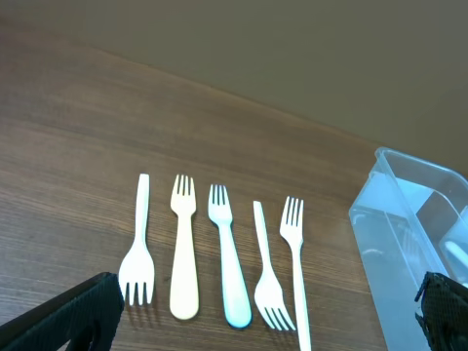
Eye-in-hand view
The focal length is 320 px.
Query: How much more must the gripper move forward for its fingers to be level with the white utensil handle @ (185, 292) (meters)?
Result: 0.116 meters
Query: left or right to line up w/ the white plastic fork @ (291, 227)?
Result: right
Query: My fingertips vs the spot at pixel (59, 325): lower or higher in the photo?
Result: higher
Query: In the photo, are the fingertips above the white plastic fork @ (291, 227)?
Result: no
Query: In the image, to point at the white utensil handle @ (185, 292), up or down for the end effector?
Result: down
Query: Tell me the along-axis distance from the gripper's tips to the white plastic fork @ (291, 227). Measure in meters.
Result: 0.226 meters
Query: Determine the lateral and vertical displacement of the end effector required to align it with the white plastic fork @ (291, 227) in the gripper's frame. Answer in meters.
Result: right by 0.019 meters, down by 0.138 meters
